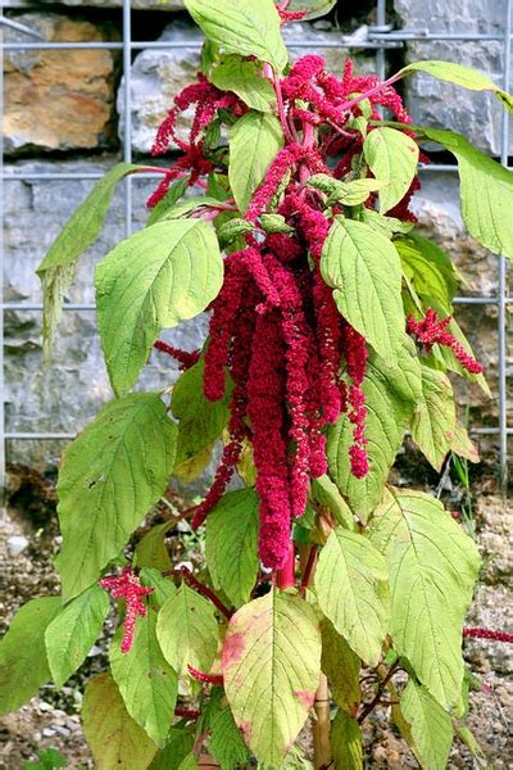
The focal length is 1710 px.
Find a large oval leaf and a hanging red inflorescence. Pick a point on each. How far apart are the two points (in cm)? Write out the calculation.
Large oval leaf: at (427, 587), depth ≈ 141.3 cm
Hanging red inflorescence: at (284, 291), depth ≈ 126.2 cm
Gap in the image plane ≈ 26.5 cm
Depth gap = 141.3 - 126.2 = 15.1 cm
Total distance = √(gap in the image plane² + depth gap²) = √(26.5² + 15.1²) = 30.5 cm
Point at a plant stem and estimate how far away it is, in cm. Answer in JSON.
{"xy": [204, 590], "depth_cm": 153.4}
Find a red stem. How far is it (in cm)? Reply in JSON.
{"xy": [281, 108], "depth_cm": 139.0}
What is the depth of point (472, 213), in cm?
139.1
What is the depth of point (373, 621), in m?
1.362
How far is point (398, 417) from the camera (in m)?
1.411
